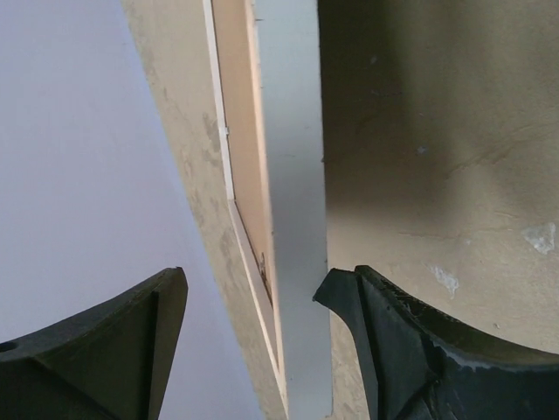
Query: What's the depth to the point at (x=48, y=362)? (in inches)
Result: 2.6
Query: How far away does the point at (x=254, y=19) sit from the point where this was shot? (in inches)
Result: 4.4
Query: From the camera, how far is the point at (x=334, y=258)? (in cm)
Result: 34.4
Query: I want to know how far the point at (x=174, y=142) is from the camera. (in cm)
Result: 64.2
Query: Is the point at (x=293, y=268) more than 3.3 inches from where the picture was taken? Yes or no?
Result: yes
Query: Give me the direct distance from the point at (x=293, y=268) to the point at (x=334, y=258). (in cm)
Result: 21.1
